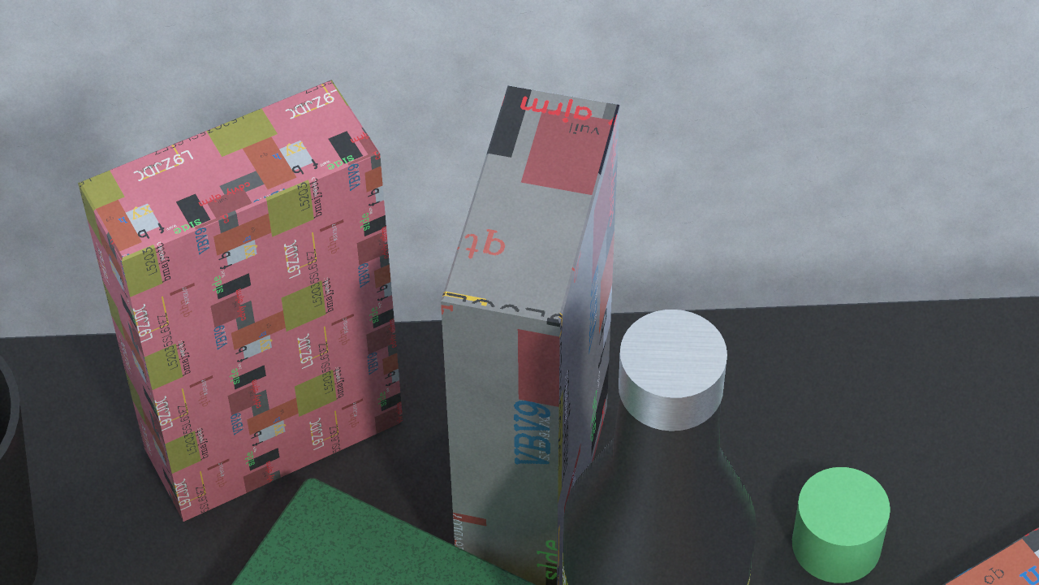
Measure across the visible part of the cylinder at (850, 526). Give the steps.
Actual size ≈ 3.3 cm
Edges: (796, 516), (885, 534)
Size in pixels = √((885 - 796)² + (534 - 516)²) = 91 px
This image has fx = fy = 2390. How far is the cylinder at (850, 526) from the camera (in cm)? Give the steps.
Depth = focal length × actual size / size in pixels = 2390 × 3.3 / 91 = 86.7 cm
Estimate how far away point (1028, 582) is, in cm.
86.2
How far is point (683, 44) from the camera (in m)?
1.31
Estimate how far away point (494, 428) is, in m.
0.79
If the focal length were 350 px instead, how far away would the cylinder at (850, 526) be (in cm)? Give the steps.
Depth = focal length × actual size / size in pixels = 350 × 3.3 / 91 = 12.7 cm
